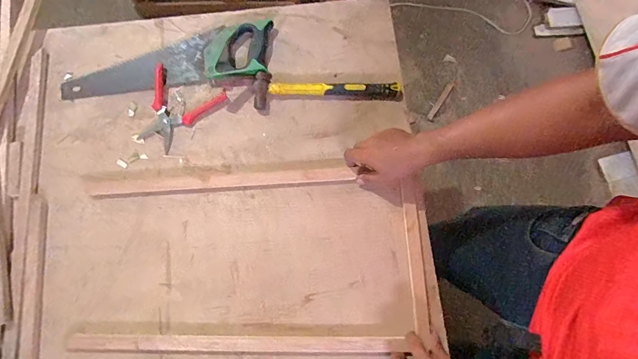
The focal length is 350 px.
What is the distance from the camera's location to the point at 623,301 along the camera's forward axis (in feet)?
1.051

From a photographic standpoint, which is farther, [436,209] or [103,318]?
[436,209]

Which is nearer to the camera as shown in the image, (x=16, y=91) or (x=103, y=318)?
(x=103, y=318)

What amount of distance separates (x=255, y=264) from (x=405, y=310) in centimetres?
27.8

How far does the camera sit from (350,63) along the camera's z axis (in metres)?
0.716

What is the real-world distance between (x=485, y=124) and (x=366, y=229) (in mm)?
274

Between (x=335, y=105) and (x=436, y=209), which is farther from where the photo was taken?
(x=436, y=209)

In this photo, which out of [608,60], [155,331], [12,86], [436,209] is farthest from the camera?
[436,209]

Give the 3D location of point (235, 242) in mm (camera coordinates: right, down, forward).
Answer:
(-153, 115, 637)

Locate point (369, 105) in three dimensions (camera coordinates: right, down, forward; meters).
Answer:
(0.101, -0.148, 0.697)

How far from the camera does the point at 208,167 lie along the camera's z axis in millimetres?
672

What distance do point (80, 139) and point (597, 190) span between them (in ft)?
5.122

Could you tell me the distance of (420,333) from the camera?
0.589 m

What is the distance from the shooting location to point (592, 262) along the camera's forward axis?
41.1 cm

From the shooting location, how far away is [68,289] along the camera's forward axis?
0.621 metres

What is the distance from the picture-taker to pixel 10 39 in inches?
28.34

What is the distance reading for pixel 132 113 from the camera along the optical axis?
70.1 centimetres

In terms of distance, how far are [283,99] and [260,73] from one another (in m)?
0.067

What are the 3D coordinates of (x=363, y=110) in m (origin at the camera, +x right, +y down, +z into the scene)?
(0.089, -0.137, 0.698)

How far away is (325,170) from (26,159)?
57.1cm

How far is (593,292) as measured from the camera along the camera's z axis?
1.239 feet

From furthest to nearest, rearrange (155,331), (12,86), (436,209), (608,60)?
(436,209), (12,86), (155,331), (608,60)

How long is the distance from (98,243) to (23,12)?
0.530 metres
